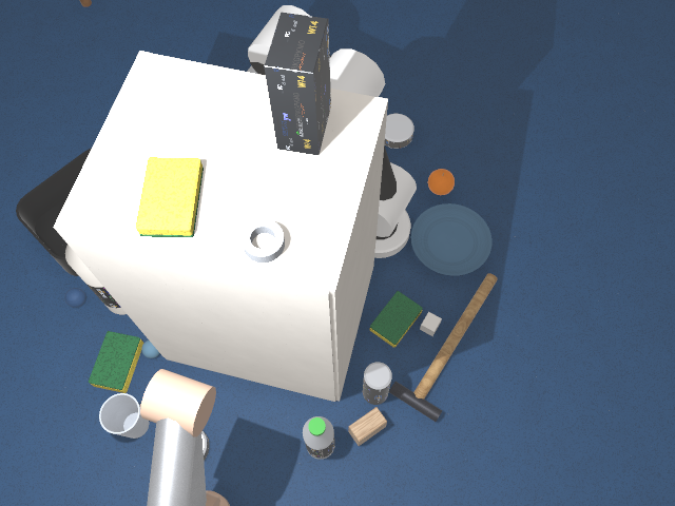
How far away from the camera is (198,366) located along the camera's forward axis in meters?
1.41

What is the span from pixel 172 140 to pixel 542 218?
0.94m

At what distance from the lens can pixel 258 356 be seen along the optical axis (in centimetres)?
121.3

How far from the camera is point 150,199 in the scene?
882 mm

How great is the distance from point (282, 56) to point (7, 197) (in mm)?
1087

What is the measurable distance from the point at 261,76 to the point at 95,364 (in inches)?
29.00

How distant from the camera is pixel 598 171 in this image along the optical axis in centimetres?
161.3

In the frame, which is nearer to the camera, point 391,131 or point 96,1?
point 391,131

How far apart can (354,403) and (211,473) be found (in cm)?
31.6

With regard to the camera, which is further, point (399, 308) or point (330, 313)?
point (399, 308)

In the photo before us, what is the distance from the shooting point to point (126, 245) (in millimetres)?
880

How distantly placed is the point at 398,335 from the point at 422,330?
0.203 feet

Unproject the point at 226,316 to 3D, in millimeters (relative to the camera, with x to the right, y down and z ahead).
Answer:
(-173, 99, 1045)

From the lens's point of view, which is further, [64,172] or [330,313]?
[64,172]

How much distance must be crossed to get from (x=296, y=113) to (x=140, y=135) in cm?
24.8

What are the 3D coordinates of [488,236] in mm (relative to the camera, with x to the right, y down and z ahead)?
(342, -37, 1521)

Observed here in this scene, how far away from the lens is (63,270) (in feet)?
4.98

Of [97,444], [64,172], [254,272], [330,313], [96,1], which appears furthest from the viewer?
[96,1]

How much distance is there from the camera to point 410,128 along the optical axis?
163.1cm

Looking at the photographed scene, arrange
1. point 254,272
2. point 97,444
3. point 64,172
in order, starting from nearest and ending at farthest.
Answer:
point 254,272 → point 97,444 → point 64,172

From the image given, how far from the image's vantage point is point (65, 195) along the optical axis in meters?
1.59

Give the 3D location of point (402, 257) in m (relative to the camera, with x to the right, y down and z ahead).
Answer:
(0.147, 0.011, 1.521)

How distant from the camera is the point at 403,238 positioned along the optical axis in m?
1.50
